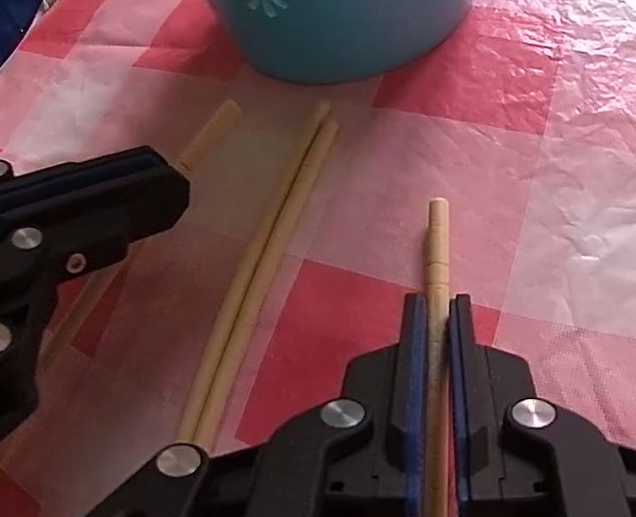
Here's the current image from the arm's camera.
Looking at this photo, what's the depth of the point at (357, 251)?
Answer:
About 0.15 m.
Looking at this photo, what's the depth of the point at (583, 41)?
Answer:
About 0.15 m.
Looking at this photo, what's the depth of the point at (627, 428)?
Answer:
About 0.11 m.
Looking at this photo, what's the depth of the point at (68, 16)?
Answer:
About 0.25 m.
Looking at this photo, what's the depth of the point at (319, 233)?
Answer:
About 0.15 m.
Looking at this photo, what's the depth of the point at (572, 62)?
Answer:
About 0.15 m.
